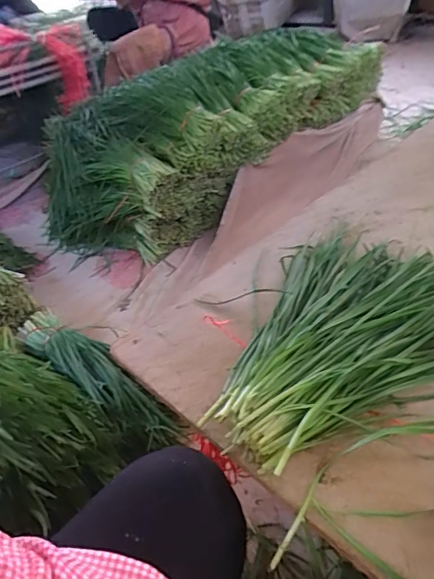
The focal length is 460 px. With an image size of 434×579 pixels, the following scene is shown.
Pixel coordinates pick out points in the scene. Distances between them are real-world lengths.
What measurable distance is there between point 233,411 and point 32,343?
73.9 cm

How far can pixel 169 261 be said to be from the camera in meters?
1.328

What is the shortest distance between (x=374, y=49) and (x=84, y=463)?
1.507m

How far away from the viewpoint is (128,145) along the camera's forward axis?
131.0 centimetres

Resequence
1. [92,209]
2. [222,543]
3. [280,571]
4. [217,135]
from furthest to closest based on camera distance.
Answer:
[92,209]
[217,135]
[280,571]
[222,543]

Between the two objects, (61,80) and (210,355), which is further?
(61,80)

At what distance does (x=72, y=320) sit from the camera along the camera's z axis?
1.244 meters

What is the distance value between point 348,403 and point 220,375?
14.7 cm

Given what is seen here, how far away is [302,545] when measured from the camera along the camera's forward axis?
741mm

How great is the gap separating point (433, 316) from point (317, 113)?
3.608 feet

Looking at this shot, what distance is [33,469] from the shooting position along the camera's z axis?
64.4cm

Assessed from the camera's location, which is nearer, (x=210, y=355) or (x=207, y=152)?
(x=210, y=355)

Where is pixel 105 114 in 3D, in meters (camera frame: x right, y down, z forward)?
(-0.329, -0.513, 1.345)

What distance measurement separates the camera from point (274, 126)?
53.31 inches

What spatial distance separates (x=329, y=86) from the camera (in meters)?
1.427

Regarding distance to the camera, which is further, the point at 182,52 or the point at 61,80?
the point at 182,52

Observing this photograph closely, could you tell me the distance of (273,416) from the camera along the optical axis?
436 millimetres

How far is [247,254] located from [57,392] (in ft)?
1.341

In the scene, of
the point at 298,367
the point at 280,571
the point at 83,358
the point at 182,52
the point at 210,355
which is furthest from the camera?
the point at 182,52

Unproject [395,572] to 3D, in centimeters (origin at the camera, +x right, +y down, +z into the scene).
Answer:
(14.4, 22.8, 36.7)

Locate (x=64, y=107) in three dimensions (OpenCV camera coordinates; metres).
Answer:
(-0.544, -0.650, 1.631)

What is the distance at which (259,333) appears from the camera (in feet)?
1.818
